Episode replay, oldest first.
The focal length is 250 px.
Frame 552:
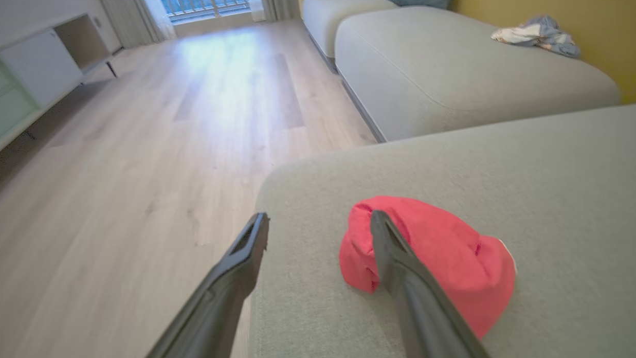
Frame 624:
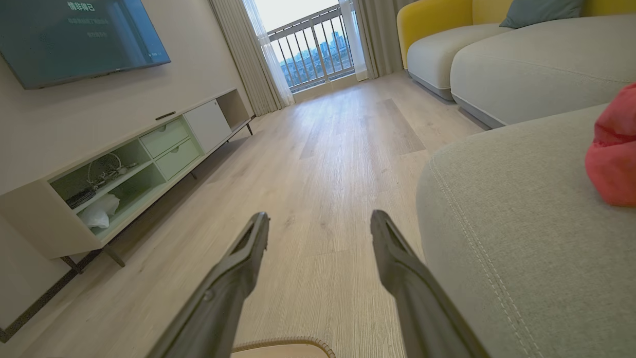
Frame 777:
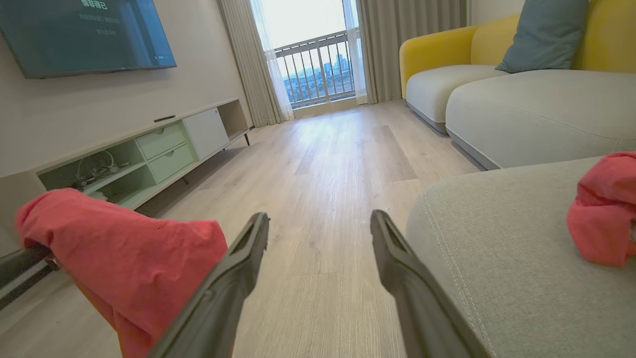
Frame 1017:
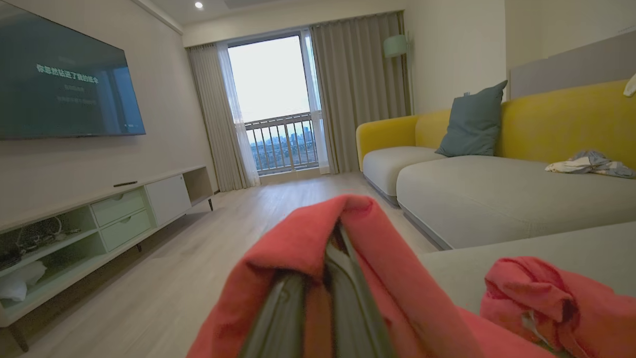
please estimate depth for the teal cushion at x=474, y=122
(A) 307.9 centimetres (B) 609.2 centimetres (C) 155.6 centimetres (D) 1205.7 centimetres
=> C
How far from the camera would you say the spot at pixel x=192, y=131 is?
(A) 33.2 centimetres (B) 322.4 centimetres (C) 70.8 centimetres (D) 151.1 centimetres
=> B
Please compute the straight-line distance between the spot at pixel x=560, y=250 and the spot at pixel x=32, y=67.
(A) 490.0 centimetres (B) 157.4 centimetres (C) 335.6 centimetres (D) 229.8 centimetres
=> D
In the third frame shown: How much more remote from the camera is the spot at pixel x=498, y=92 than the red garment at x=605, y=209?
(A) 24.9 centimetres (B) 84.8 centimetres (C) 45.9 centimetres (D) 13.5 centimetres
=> B
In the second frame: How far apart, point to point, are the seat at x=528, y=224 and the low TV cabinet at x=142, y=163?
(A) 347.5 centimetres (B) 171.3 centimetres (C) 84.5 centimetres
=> B
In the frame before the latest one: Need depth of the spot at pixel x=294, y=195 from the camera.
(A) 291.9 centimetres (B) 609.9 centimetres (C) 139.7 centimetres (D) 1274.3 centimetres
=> C
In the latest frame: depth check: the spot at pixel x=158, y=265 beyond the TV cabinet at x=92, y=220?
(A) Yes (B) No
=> A
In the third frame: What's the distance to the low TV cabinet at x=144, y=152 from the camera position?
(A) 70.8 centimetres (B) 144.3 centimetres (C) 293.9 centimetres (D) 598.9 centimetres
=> B
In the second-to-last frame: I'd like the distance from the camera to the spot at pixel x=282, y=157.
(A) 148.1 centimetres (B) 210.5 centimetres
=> B
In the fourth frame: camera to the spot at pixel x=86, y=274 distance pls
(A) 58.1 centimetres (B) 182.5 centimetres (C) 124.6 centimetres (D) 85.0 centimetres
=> C
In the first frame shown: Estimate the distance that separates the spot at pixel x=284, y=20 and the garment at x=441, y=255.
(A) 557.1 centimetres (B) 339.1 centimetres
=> B
